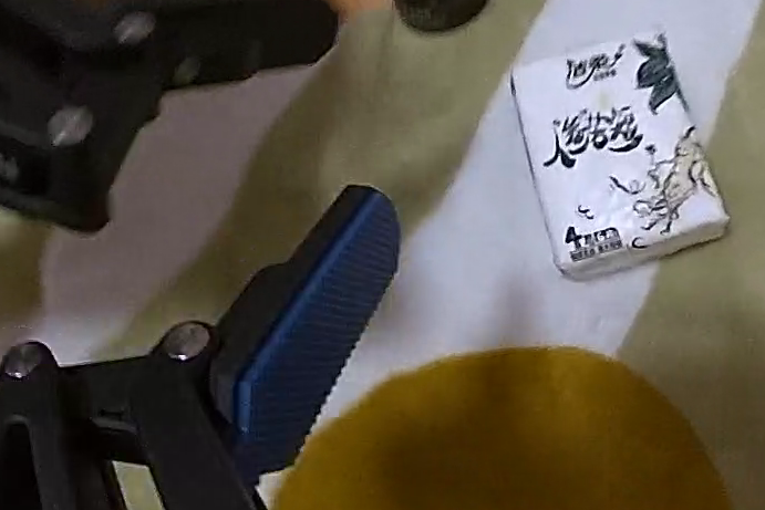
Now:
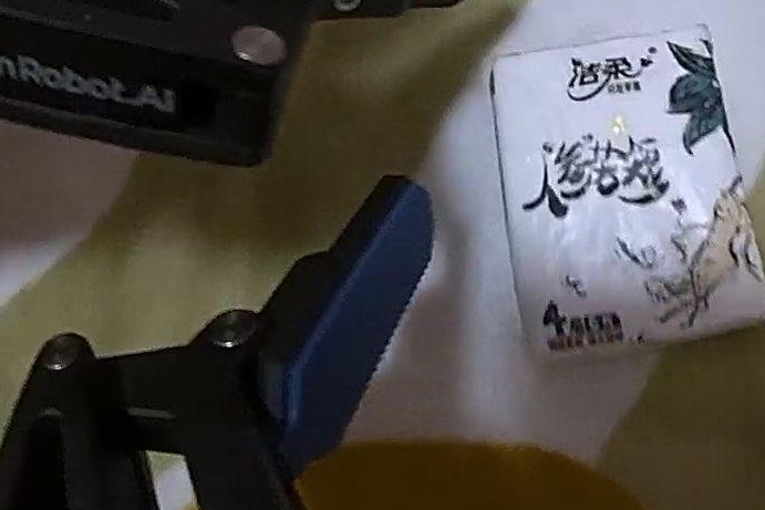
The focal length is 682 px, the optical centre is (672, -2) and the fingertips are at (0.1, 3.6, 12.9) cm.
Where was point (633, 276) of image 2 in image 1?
[625, 200]
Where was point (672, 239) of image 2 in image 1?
[648, 173]
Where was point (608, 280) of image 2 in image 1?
[607, 206]
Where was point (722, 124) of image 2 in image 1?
[676, 92]
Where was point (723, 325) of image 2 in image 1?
[690, 229]
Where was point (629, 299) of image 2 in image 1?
[623, 217]
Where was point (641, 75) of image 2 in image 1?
[616, 65]
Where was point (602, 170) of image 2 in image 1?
[595, 132]
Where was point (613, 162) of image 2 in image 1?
[602, 126]
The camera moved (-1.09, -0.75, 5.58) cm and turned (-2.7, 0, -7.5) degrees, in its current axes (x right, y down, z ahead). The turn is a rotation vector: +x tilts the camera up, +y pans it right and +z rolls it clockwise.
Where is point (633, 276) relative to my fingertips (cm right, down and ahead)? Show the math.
Match in image 1: (625, 200)
Lens distortion: large, but it has little effect on this depth
Corrected for the turn = (625, 200) rotated by (2.7, 0, 7.5) degrees = (602, 158)
Parallax in y = 158 - 276 = -118 px
Pixels from centre = 158 - (-2) = 160 px
Depth = (focal length * move down - pixels from centre * move ahead) / parallax = (682 * (-0.75) - 160 * 5.58) / (-118) = (-511.5 - 892.8) / (-118) = -1404.3 / (-118) = 11.9 cm
Right of the camera: about -0.7 cm
Down from the camera: about 5.2 cm
Offset = (right, down, depth) - fingertips = (-0.7, 5.2, 11.9) - (0.1, 3.6, 12.9) = (-0.8, 1.6, -1.0) cm
Between the fingers? maybe
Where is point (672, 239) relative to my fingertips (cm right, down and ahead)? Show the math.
Match in image 1: (648, 173)
Lens distortion: small
Corrected for the turn = (648, 173) rotated by (2.7, 0, 7.5) degrees = (628, 135)
Parallax in y = 135 - 239 = -104 px
Pixels from centre = 135 - (-2) = 137 px
Depth = (focal length * move down - pixels from centre * move ahead) / parallax = (682 * (-0.75) - 137 * 5.58) / (-104) = (-511.5 - 764.46) / (-104) = -1275.96 / (-104) = 12.3 cm
Right of the camera: about 0.0 cm
Down from the camera: about 4.6 cm
Offset = (right, down, depth) - fingertips = (0.0, 4.6, 12.3) - (0.1, 3.6, 12.9) = (-0.1, 1.0, -0.6) cm
Between the fingers? yes
